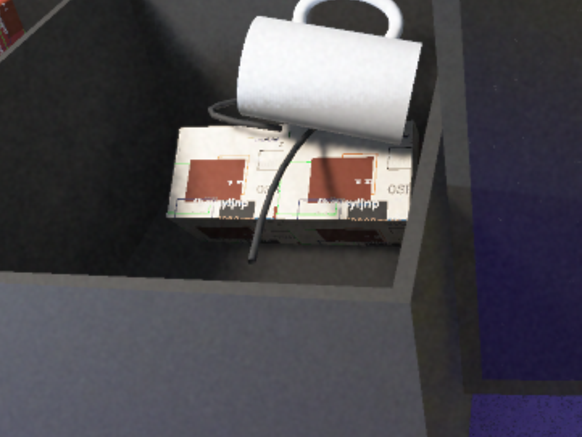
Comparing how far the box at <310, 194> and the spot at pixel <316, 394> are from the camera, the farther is the box at <310, 194>.
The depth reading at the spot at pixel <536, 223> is 31 cm.
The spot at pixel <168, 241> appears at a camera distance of 68 cm.
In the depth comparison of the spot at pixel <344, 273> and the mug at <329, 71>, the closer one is the mug at <329, 71>.
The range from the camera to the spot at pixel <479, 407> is 49 cm.
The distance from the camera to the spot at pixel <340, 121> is 53 cm.
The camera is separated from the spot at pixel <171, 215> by 61 cm.
